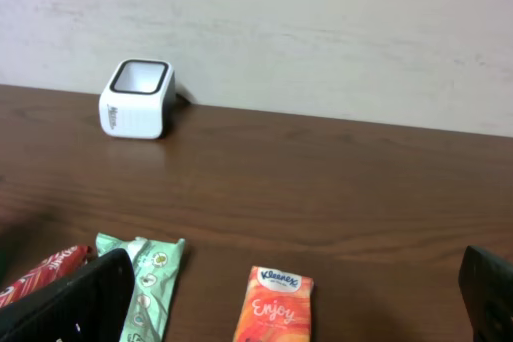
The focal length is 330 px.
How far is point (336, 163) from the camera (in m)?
0.471
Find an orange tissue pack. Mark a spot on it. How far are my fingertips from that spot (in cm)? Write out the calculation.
Where the fingertips would meet: at (290, 279), depth ≈ 9.5 cm
Orange tissue pack: at (274, 304), depth ≈ 22.6 cm
Forward = object depth − fingertip depth = 22.6 − 9.5 = 13.1 cm
Right of the fingertips ≈ -1.1 cm
Down from the fingertips ≈ 6.6 cm
Distance = √(forward² + right² + down²) = √(13.1² + (-1.1)² + 6.6²) = 14.7 cm
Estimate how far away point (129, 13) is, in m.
0.529
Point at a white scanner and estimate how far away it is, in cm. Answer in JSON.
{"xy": [136, 99], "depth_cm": 44.9}
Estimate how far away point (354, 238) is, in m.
0.341
